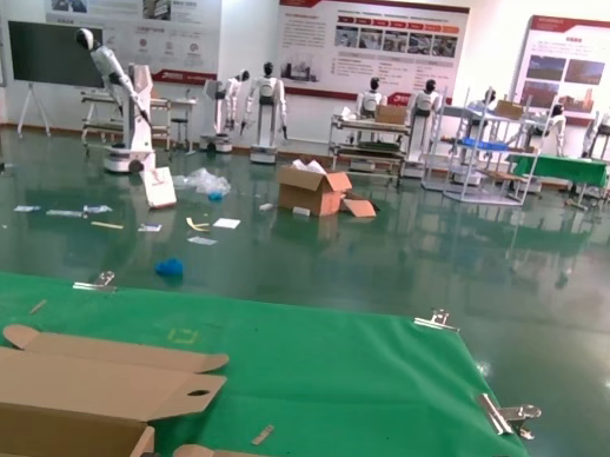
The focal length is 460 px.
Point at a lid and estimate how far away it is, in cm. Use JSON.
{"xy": [25, 337], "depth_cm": 61.8}
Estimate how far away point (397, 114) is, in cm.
590.5
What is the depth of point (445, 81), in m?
5.95
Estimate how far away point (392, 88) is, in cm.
604.6
